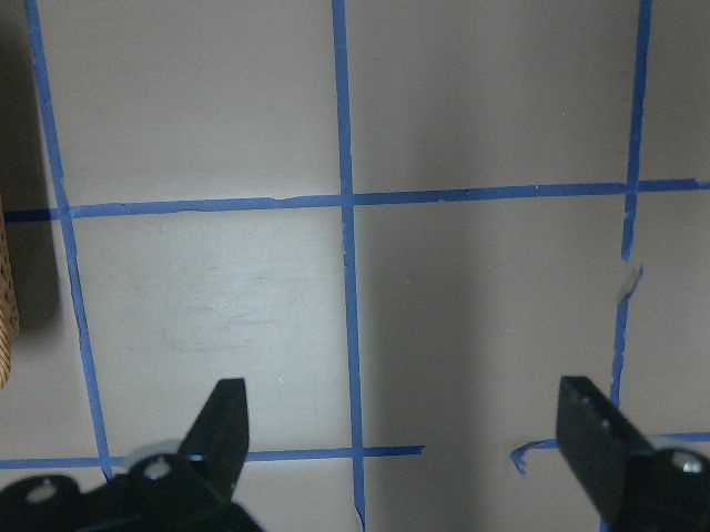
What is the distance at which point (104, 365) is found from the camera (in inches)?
18.31

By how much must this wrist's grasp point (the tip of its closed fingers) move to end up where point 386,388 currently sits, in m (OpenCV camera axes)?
(0.009, 0.075, 0.313)

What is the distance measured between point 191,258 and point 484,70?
28.7cm

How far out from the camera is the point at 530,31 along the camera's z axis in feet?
1.33

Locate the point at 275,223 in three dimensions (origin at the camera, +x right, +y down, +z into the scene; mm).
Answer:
(-75, -34, 438)

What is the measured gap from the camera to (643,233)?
0.44m

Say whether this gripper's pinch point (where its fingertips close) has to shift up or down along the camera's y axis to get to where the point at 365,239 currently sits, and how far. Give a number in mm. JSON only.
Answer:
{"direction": "up", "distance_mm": 59}

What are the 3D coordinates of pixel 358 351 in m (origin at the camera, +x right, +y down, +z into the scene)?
(-0.005, 0.079, 0.464)

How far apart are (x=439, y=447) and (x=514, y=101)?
12.37 inches

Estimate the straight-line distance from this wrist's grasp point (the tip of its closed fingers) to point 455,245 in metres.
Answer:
0.30

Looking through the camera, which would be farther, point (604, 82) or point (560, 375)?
point (560, 375)

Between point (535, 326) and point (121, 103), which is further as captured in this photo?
point (535, 326)

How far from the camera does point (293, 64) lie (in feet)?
1.35

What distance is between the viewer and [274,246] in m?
0.44

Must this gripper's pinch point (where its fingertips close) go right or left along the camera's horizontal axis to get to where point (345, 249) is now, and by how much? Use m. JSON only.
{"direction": "left", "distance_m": 0.027}

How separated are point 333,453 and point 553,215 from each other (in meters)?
0.29

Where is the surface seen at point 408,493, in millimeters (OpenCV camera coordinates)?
(43, 220, 496)

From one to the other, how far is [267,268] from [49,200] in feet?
0.62

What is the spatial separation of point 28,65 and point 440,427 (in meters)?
0.46

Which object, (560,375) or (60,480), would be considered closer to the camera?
(60,480)

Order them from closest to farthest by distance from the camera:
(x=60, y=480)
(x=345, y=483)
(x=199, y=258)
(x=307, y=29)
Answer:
(x=60, y=480)
(x=307, y=29)
(x=199, y=258)
(x=345, y=483)

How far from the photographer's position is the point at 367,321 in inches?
18.02

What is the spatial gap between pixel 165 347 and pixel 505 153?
33.8 centimetres

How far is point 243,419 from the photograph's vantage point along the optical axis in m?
0.14

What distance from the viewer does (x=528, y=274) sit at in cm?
44.9

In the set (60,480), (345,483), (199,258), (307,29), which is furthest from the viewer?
(345,483)

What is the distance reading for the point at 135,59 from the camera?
16.08 inches
